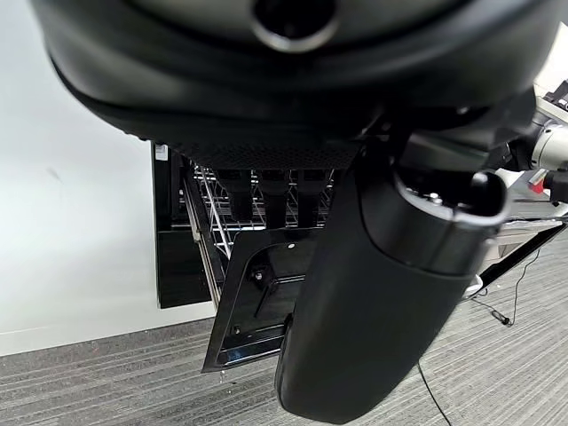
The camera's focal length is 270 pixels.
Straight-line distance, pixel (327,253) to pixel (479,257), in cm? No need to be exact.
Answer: 4cm
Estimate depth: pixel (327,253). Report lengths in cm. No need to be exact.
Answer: 8cm
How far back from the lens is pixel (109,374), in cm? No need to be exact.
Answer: 60cm
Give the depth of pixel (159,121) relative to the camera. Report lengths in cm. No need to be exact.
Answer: 6cm
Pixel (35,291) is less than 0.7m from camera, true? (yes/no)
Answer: yes
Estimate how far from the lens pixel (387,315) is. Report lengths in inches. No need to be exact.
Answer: 3in
